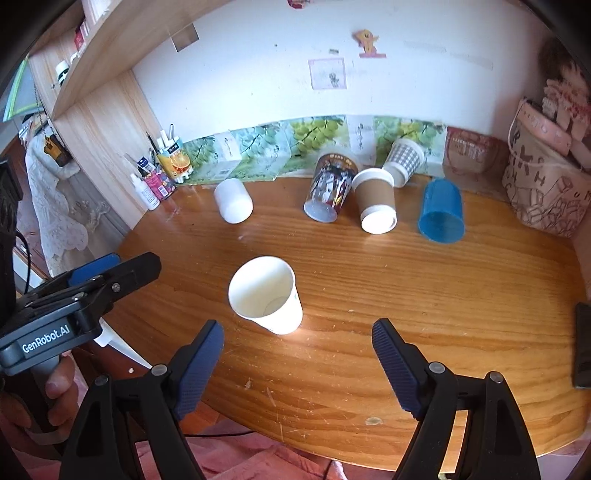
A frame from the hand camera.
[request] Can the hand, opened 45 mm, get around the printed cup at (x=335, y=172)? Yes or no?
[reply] No.
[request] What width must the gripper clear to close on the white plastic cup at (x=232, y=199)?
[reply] 61 mm.
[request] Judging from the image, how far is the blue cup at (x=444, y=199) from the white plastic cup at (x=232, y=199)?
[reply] 345 mm.
